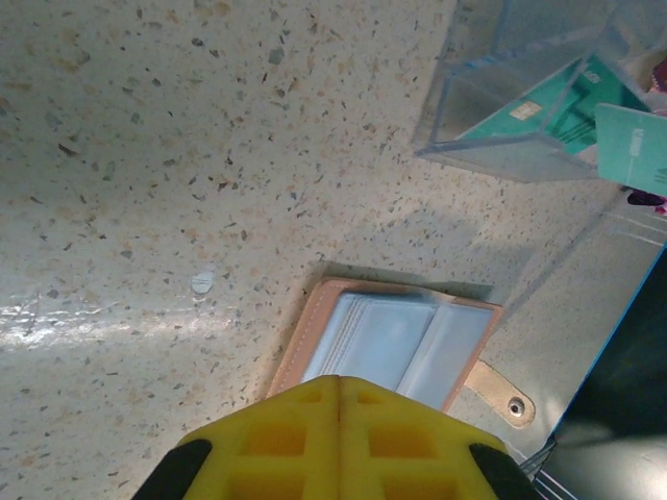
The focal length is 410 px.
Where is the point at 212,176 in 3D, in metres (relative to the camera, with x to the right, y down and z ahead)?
(-0.035, -0.021, 0.117)

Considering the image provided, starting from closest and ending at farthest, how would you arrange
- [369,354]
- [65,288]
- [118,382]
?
[65,288]
[118,382]
[369,354]

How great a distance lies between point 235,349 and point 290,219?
53mm

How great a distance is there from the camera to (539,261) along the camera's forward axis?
29.8 centimetres

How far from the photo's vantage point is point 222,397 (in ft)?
0.514

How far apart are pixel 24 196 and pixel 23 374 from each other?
0.164 feet

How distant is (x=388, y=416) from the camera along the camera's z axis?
71mm

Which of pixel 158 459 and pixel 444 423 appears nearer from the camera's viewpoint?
pixel 444 423

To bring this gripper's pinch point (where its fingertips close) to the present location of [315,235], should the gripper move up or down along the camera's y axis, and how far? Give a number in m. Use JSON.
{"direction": "up", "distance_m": 0.039}

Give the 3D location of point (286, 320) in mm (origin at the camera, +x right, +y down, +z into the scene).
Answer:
(-19, 28, 160)

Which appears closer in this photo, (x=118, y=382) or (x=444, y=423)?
(x=444, y=423)

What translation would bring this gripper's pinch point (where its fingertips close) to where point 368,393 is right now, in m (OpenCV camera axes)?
(0.006, -0.006, -0.012)

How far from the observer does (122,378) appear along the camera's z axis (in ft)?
0.414

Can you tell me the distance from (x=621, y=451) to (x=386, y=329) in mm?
670

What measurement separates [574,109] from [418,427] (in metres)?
0.142

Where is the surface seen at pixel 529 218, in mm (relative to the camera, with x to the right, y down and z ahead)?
(125, -20, 256)

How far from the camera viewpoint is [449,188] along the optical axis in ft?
0.620

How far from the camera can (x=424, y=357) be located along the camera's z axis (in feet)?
0.724

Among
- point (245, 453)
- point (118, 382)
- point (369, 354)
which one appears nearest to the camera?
point (245, 453)

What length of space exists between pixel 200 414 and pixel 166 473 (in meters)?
0.106

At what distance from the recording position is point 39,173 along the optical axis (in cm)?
9.1

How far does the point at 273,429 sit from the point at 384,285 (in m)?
0.117

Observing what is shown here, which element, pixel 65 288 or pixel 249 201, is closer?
pixel 65 288

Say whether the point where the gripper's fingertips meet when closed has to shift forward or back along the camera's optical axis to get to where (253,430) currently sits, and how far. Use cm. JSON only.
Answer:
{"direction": "back", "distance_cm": 2.4}

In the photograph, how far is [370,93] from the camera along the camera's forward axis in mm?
138

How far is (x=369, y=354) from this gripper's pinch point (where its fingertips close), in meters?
0.090

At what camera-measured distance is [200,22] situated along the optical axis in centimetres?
9.8
